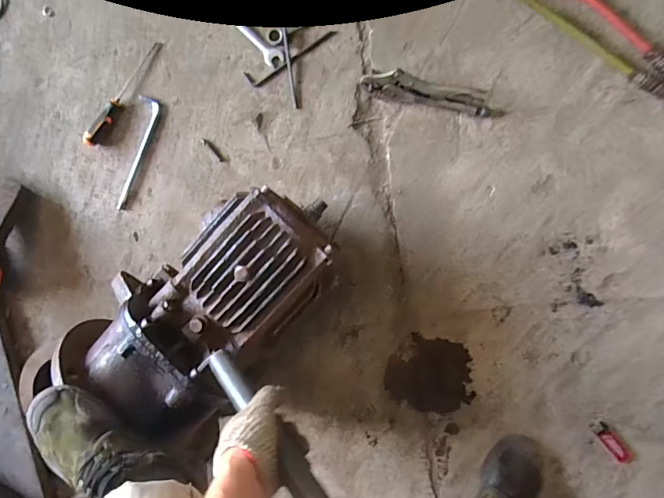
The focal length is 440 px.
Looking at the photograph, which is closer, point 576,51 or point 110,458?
point 110,458

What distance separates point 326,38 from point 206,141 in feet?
0.951

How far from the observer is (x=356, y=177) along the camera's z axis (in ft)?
2.673

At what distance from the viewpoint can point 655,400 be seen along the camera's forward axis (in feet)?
2.679

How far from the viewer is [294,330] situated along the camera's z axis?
0.845 m

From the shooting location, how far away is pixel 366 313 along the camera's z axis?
0.825 m

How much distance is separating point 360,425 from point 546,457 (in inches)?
13.14

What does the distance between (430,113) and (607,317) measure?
47.1 centimetres

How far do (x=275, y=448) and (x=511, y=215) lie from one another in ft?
1.886

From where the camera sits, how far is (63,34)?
82.1 cm

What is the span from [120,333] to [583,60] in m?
0.861

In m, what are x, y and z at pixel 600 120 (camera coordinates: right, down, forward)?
(0.447, -0.215, 0.786)

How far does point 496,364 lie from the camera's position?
2.721ft

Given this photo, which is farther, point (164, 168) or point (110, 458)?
point (164, 168)

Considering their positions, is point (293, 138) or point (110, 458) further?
point (293, 138)

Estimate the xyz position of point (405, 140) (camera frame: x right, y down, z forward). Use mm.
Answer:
(128, -194, 803)

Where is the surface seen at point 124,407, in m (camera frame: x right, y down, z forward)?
(-0.297, 0.226, 0.598)

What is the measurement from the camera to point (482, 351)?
828 millimetres

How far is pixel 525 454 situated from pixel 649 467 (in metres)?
0.207

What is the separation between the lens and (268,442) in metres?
0.458

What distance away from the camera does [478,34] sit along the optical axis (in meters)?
0.784
